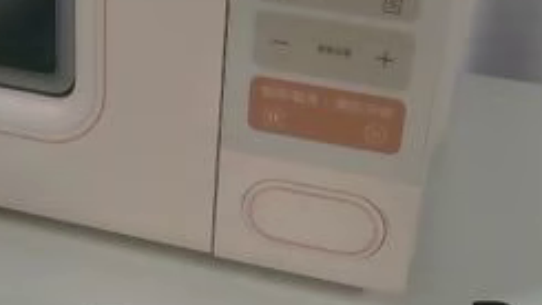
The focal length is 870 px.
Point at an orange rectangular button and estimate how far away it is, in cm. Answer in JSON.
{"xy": [313, 113], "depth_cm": 33.0}
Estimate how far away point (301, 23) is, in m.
0.32
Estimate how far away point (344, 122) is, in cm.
32.9
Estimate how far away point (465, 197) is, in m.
0.45
